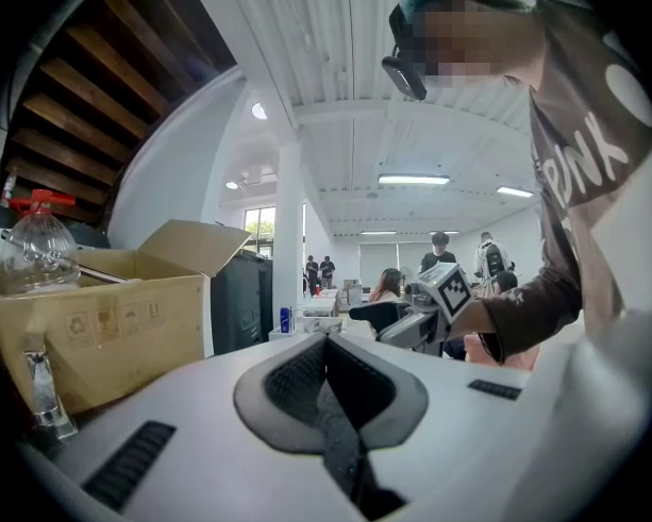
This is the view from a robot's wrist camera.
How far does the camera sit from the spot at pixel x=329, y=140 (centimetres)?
185.4 centimetres
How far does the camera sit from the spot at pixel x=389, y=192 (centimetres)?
311.8 centimetres
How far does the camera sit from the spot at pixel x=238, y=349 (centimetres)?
93.0 centimetres
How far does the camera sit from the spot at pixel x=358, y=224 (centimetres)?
433.5 centimetres
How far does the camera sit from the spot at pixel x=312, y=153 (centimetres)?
202.4 centimetres
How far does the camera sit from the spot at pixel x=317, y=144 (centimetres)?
191.0 centimetres
